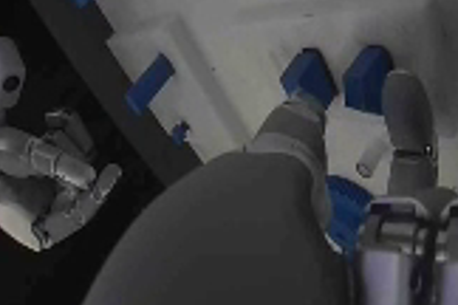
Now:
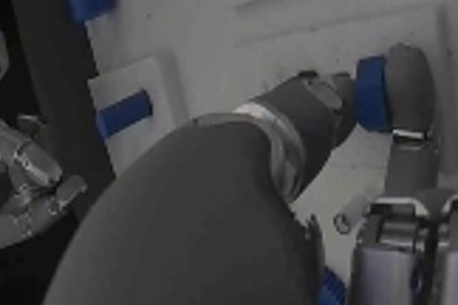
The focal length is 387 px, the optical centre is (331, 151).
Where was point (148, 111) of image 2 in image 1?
[171, 73]
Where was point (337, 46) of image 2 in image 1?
[335, 29]
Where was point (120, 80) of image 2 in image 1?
[137, 43]
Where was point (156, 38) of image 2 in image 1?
[160, 3]
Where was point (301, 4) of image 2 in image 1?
out of view
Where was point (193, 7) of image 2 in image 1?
out of view
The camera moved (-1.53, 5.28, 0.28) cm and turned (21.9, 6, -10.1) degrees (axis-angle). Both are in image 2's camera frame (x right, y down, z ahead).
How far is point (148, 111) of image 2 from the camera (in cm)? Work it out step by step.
In image 1: (171, 73)
Lens distortion: too large to triangulate
Estimated depth ≈ 24.5 cm
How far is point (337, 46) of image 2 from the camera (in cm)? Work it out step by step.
In image 1: (335, 29)
Lens distortion: too large to triangulate
Estimated depth ≈ 15.1 cm
